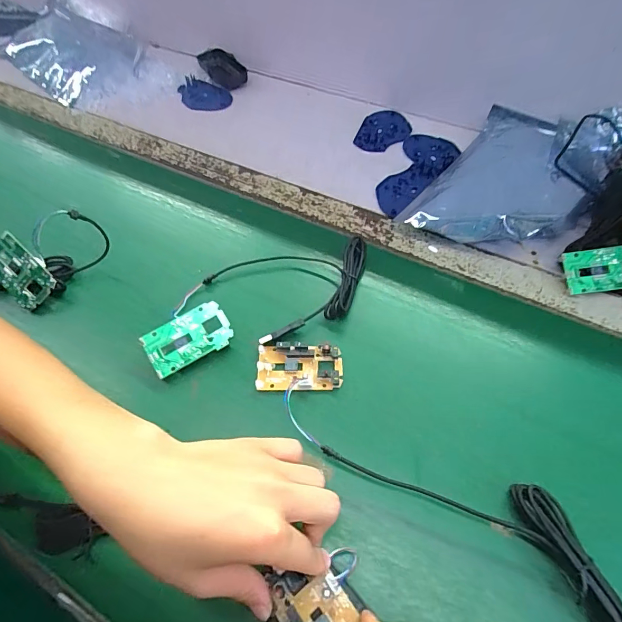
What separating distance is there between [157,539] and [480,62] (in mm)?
676

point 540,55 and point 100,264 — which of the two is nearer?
point 100,264

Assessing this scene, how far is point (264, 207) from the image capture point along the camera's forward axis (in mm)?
508

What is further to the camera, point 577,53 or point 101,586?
point 577,53

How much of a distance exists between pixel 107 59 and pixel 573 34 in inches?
30.34

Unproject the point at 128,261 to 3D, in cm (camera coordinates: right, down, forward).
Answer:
(-21.5, -5.9, 46.4)

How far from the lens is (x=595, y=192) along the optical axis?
44.6cm

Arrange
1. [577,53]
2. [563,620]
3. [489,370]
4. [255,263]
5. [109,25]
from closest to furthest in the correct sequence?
1. [563,620]
2. [489,370]
3. [255,263]
4. [577,53]
5. [109,25]

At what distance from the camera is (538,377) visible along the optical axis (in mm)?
367

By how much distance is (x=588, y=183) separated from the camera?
449 millimetres

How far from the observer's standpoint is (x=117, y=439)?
0.24 m

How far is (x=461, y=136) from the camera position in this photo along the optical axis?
0.62m

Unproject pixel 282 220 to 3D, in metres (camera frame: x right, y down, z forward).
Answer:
(-0.036, -0.114, 0.492)

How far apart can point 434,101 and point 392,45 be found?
0.15 metres

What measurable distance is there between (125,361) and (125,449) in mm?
171

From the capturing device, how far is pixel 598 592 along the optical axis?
0.26m

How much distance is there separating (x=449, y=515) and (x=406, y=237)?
0.958 feet

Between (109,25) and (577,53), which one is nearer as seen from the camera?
(577,53)

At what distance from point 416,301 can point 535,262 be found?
0.494 ft

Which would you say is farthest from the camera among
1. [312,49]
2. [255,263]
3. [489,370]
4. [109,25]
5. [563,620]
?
[109,25]

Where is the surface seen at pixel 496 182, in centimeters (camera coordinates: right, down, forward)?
(22.7, -15.8, 47.6)

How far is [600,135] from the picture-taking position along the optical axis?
1.563 ft

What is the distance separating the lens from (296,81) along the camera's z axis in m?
0.72
